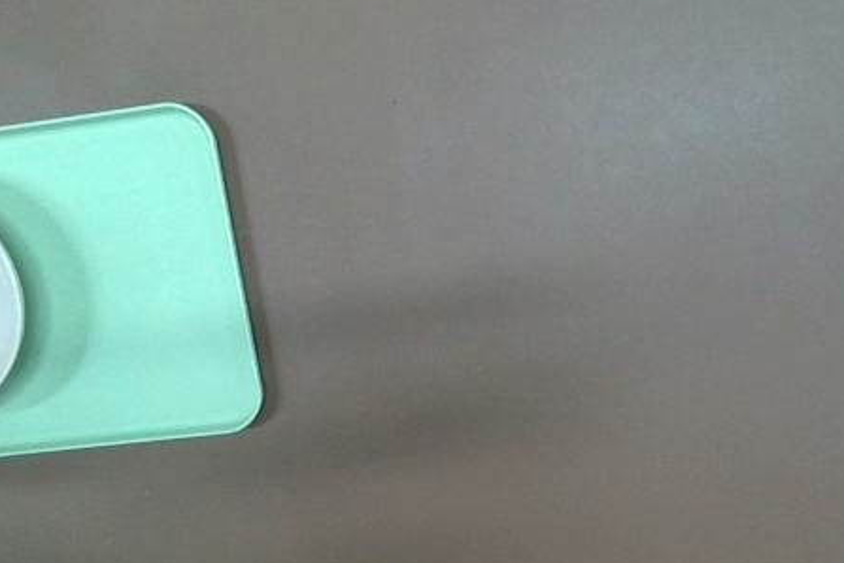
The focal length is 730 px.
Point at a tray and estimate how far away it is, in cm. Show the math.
Location: (106, 210)
Endpoints: (51, 121), (85, 446)
Apparent size = √((85 − 51)² + (446 − 121)²) = 327 px
Physical size ≈ 26.9 cm
Depth = focal length × physical size ÷ apparent size = 730 × 26.9 ÷ 327 = 60.1 cm
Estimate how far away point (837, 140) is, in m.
0.535
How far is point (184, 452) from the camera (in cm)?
61.8
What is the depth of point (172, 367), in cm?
60.2
